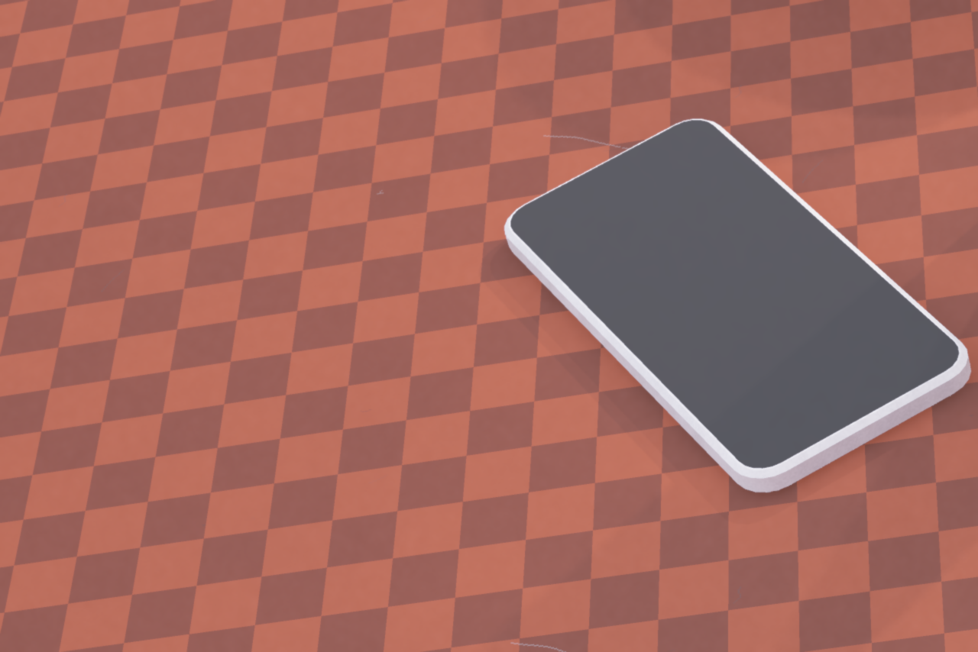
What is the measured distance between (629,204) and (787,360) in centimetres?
8.8

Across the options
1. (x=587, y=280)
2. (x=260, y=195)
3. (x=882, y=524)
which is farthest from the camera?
(x=260, y=195)

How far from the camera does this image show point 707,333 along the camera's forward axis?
103.0cm

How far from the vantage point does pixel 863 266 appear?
1035 mm

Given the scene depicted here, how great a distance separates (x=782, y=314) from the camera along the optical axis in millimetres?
1028

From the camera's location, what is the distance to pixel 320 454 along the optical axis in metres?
1.043

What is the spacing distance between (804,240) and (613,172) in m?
0.069

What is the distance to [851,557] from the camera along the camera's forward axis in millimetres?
965

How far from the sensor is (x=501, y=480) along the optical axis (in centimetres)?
101.8

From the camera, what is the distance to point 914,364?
1.001m

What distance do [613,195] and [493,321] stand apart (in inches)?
2.04

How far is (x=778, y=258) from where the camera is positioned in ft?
3.433

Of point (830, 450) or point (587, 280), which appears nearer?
point (830, 450)

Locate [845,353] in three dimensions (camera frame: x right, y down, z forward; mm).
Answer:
(94, 7, 1011)

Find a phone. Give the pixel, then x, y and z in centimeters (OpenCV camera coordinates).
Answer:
[736,305], at (6.7, -0.6, 103.6)

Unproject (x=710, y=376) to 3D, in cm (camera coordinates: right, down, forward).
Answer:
(5.9, 1.3, 101.6)

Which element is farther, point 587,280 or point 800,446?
point 587,280

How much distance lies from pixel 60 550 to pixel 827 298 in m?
0.217
